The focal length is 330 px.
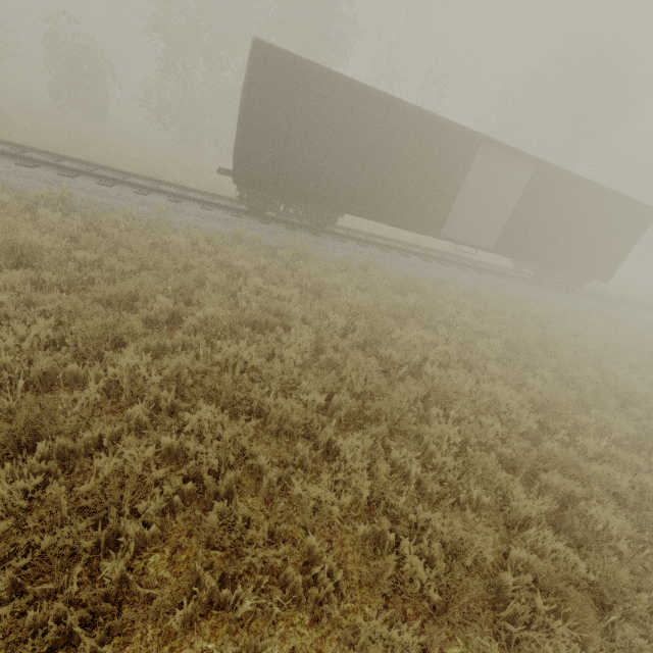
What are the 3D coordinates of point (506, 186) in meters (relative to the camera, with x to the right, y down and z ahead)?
(8.91, -6.94, 16.16)

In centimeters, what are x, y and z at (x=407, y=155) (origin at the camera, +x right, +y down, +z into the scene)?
(274, -578, 1105)

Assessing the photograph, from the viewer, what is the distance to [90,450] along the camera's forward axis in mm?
3561

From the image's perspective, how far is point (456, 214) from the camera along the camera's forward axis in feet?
53.7

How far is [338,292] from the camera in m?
8.99

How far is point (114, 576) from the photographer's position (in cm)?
249

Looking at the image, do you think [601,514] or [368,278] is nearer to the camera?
[601,514]

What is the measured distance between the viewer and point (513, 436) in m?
5.63

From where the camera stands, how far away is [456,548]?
351 cm

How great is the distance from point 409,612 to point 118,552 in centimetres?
269

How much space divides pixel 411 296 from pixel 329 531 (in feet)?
22.8

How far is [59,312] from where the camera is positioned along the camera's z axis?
17.4 ft

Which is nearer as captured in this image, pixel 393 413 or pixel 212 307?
pixel 393 413

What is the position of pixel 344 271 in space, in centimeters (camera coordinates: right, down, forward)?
(57, -175, 1049)

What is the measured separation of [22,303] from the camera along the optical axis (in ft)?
16.8

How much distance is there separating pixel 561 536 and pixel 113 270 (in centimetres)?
836

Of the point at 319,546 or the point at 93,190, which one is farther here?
the point at 93,190

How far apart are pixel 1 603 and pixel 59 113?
31.3 m

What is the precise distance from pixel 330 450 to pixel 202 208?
31.4 feet

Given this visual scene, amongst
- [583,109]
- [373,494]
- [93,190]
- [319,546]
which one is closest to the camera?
[319,546]

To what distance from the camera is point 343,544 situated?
3.51 meters

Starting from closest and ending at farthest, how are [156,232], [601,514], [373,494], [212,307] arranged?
1. [373,494]
2. [601,514]
3. [212,307]
4. [156,232]
